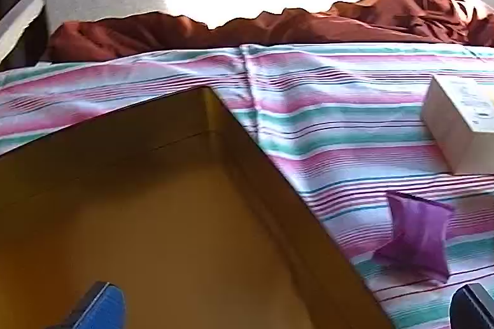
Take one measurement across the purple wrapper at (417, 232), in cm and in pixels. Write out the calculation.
True span ~ 5.3 cm
Edge pixels: (410, 272), (424, 198)
Span in the image = sqrt((424 - 410)**2 + (272 - 198)**2) = 75 px
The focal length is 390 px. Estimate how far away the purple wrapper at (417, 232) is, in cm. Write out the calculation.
Depth = focal length * true span / span in the image = 390 * 5.3 / 75 = 27.6 cm
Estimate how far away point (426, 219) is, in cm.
25.5
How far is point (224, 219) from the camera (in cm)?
28.9
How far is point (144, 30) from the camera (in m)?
0.558
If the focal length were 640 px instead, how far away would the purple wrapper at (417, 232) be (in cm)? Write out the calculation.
Depth = focal length * true span / span in the image = 640 * 5.3 / 75 = 45.2 cm
